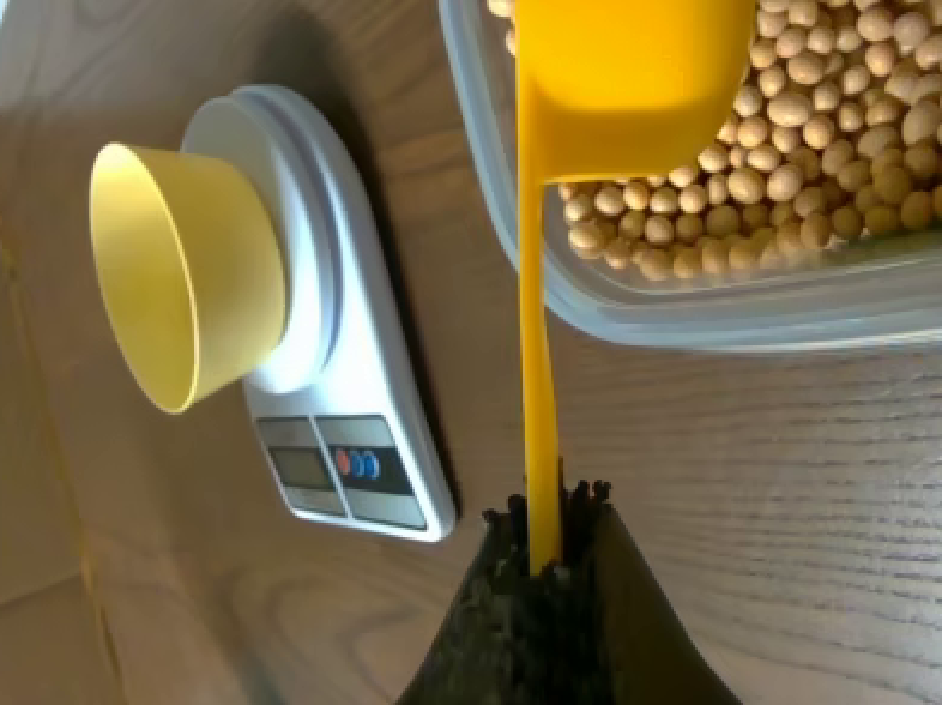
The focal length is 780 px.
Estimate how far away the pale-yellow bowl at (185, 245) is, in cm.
31.8
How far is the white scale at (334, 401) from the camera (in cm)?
36.4
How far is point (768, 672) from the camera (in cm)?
23.8
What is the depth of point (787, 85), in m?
0.151
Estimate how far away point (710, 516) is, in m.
0.243
